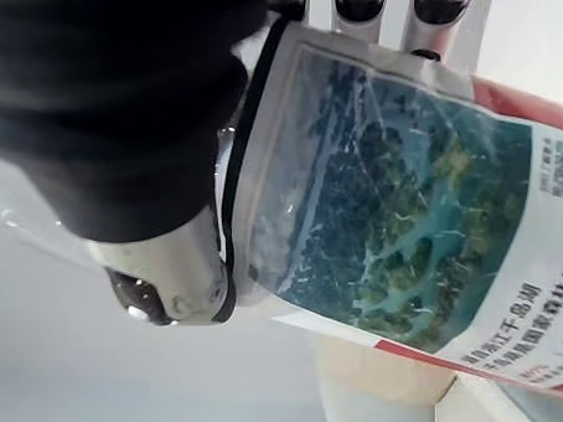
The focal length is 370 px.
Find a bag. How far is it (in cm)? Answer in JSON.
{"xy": [442, 217], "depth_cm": 8.5}
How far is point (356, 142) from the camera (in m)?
0.08
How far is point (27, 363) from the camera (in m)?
0.99
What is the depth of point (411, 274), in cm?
8.7
